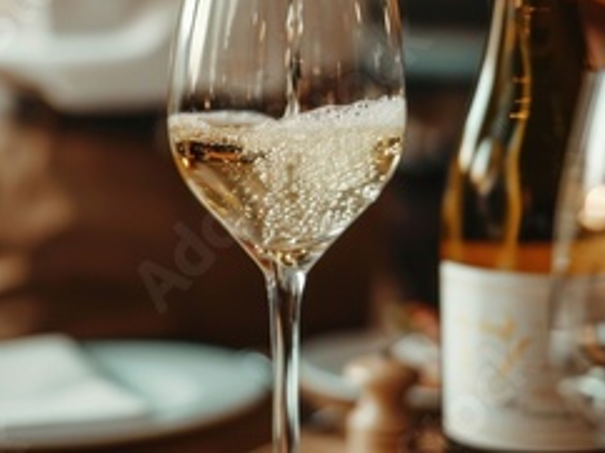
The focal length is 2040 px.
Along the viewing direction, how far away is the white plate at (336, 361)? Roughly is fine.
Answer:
115 cm.
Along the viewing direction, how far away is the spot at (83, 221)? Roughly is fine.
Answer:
156 cm.
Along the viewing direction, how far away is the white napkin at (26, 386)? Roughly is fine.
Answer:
111 cm.
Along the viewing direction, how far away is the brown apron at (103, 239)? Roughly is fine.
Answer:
156 cm.
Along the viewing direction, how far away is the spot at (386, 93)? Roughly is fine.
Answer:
93 cm.
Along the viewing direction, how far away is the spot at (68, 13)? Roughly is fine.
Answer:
161 cm.
